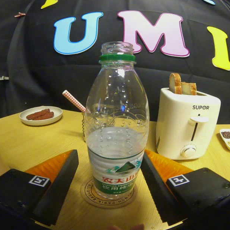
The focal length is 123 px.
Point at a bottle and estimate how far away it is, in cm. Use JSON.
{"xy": [116, 127], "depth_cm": 9.2}
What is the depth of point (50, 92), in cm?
72.3
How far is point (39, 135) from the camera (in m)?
0.34
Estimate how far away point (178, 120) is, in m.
0.21
